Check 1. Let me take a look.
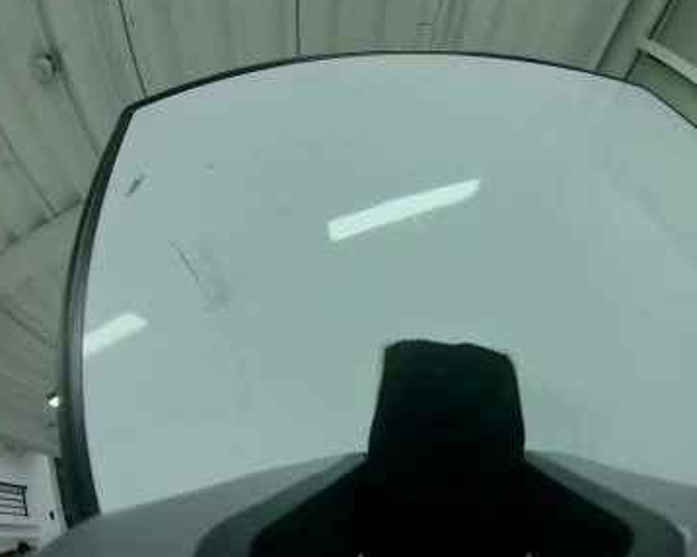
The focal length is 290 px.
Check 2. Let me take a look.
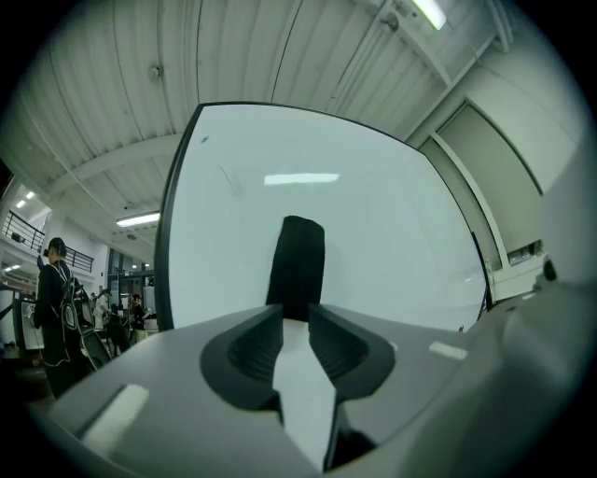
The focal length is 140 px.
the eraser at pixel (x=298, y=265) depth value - 14.3 cm
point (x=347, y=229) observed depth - 19.9 cm
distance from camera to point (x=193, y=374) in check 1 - 12.8 cm
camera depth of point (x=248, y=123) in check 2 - 23.5 cm
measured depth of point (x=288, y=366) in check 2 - 11.6 cm
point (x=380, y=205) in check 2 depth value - 24.3 cm
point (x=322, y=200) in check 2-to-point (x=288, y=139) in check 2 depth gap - 3.8 cm
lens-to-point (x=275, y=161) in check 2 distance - 21.1 cm
